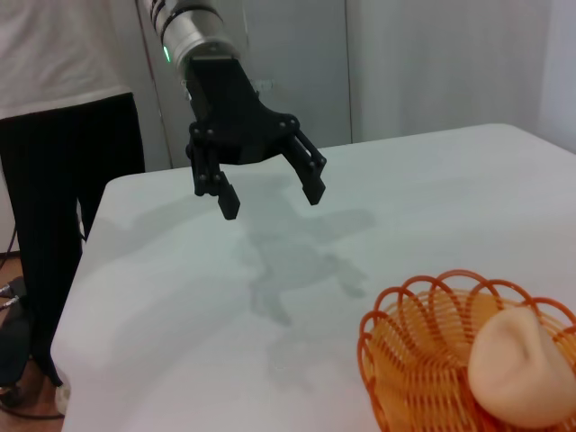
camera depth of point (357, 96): 2016 millimetres
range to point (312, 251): 539 millimetres
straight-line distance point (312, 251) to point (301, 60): 1656 millimetres
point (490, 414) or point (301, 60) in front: Point (490, 414)
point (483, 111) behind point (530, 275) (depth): 638 millimetres
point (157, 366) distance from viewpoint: 402 millimetres
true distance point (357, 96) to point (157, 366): 1740 millimetres
